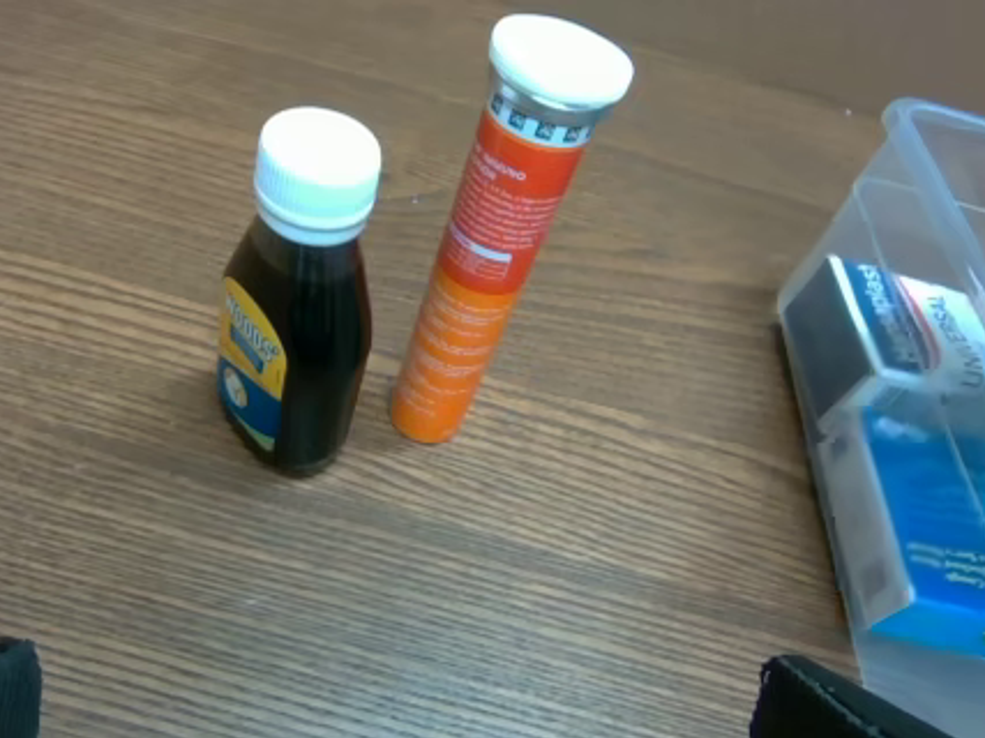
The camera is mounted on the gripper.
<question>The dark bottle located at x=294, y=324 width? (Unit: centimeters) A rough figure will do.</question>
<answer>About 4 centimetres</answer>
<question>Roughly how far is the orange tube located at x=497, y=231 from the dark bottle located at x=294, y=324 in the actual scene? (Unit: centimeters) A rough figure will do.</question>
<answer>About 6 centimetres</answer>
